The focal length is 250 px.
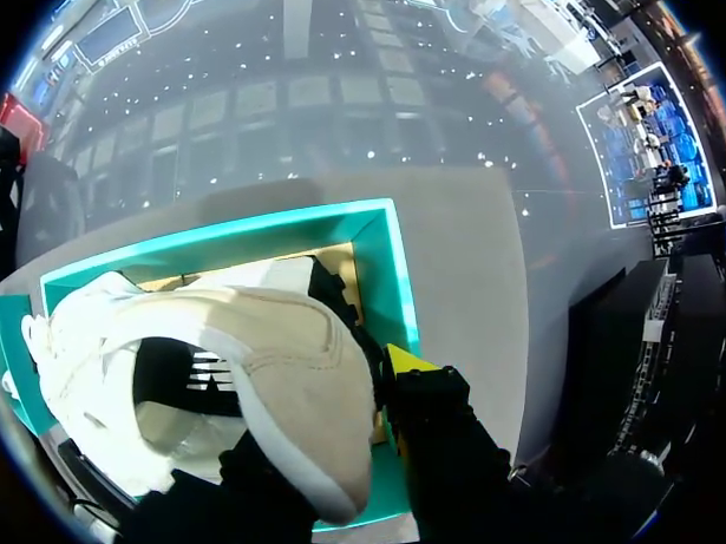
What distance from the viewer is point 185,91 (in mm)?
239

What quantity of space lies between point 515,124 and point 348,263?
43.7 cm

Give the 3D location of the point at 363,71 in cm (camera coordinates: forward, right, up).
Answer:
(30.2, 0.0, 31.4)

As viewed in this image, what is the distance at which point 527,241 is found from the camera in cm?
36.7

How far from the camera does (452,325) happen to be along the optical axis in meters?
0.329

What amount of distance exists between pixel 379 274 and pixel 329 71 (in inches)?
12.88

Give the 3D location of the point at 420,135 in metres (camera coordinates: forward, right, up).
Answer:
(0.320, 0.085, 0.199)

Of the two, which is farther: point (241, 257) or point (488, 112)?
point (488, 112)

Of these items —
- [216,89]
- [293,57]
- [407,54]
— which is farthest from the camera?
[407,54]

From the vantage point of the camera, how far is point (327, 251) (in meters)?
0.281

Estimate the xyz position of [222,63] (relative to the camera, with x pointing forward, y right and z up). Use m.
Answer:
(0.250, -0.232, 0.335)

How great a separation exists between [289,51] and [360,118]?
18.7cm

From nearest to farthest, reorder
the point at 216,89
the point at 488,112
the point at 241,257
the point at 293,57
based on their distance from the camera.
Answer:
the point at 241,257, the point at 216,89, the point at 293,57, the point at 488,112

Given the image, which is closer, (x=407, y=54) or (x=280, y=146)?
(x=280, y=146)

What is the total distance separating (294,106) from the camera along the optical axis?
0.921 feet

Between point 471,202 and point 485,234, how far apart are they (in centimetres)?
5.2

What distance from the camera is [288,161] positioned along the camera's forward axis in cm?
28.1

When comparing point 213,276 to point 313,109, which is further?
point 313,109

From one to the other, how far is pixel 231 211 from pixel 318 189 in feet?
0.362

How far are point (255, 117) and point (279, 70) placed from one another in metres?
0.099

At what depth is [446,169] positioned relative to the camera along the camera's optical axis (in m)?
0.328

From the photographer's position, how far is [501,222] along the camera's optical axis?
349 mm

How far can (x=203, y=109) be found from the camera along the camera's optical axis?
9.86 inches
